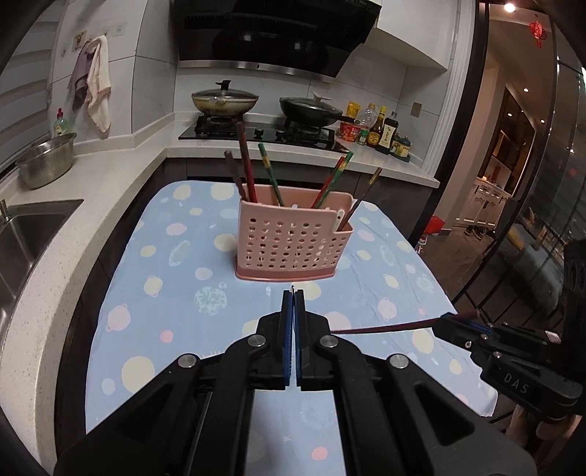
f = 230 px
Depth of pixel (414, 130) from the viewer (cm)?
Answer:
Maybe 116.6cm.
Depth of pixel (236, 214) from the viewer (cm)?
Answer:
Maybe 50.8cm.
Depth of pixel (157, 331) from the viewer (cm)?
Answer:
Maybe 25.2cm.
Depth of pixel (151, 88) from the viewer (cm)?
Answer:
Maybe 66.1cm.
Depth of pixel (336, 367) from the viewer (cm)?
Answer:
Maybe 6.7cm.
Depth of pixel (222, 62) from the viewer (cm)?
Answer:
Maybe 89.5cm.
